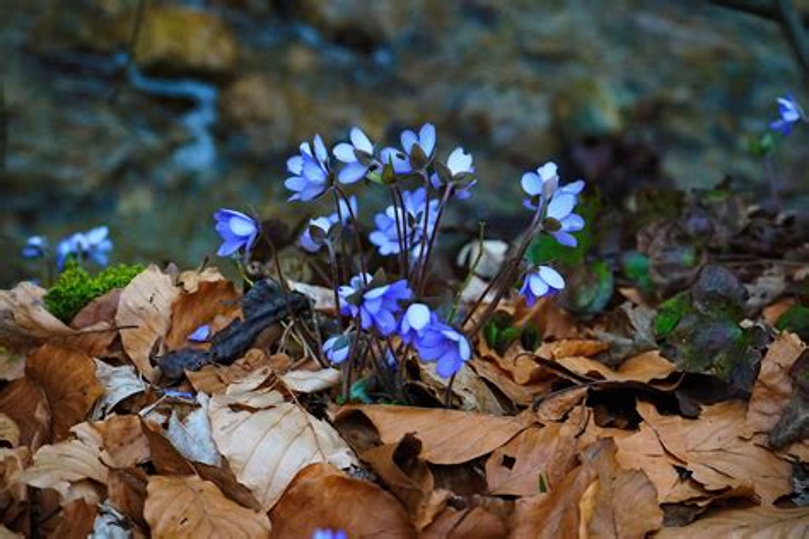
- the flower cluster at <407, 239> z-depth: 71 cm
- deeper object, the green moss vs the spot at pixel <116, 456>: The green moss
- lens-to-fallen beech leaf at <439, 430> distance: 64 cm
- distance from the fallen beech leaf at <439, 430> to the green moss at <84, 287>: 23 cm
- the spot at pixel <162, 338> depth estimate: 73 cm
- distance camera to the spot at pixel <354, 440>: 65 cm
- camera range to the spot at pixel <760, 232>: 95 cm
- the spot at pixel <162, 338>–the flower cluster at <407, 239> distance: 13 cm
